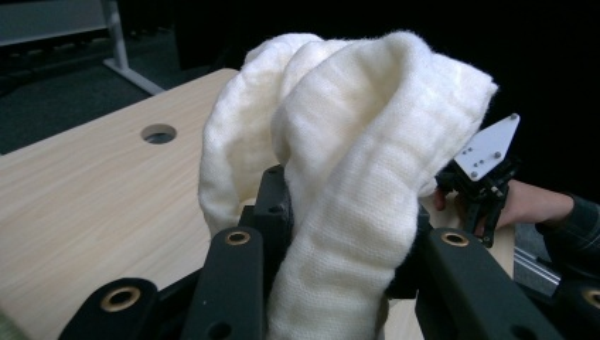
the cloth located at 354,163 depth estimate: 0.066 m
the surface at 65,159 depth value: 0.388 m
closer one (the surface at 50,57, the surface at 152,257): The surface at 152,257
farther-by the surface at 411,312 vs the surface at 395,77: 0.259 m
